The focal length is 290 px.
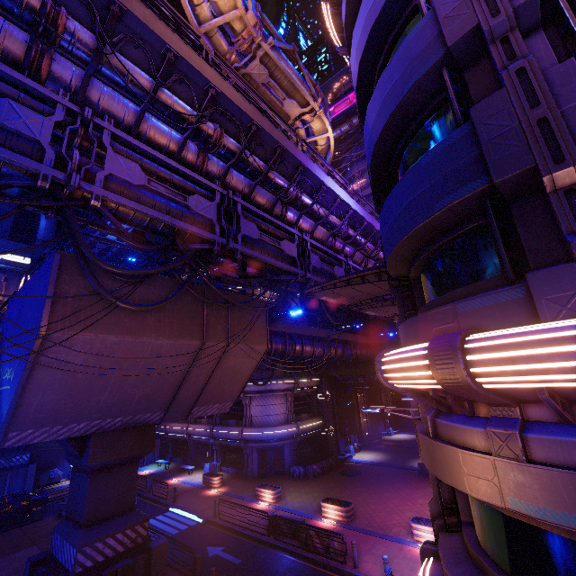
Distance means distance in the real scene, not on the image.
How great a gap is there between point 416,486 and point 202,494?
1827cm

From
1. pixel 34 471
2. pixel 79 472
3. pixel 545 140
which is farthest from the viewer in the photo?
pixel 34 471

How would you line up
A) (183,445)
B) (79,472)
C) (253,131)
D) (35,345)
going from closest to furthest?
(35,345), (253,131), (79,472), (183,445)

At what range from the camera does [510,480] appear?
4004 mm

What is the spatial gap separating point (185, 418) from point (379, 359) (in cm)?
1252

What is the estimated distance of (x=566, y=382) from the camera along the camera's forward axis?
325 cm

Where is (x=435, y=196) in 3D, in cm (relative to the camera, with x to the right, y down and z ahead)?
(278, -173, 545)

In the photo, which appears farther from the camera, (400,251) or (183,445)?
(183,445)

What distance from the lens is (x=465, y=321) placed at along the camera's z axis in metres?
4.75

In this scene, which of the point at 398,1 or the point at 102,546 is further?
the point at 102,546

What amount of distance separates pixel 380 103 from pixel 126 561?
18275 mm

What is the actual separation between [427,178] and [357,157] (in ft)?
145

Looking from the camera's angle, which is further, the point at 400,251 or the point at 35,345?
the point at 35,345

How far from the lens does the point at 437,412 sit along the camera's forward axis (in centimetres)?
588

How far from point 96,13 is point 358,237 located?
15977 millimetres

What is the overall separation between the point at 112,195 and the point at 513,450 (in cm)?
1009

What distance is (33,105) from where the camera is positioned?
24.1ft

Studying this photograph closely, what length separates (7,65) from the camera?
7188 millimetres

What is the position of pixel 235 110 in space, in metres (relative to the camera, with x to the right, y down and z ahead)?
(-1.92, -6.49, 10.52)

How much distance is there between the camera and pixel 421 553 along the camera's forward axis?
7.05m

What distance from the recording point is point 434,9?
5.88m

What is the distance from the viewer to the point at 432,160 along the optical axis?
5.55 meters

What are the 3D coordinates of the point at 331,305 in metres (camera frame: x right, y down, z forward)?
(5.56, 2.23, 36.66)
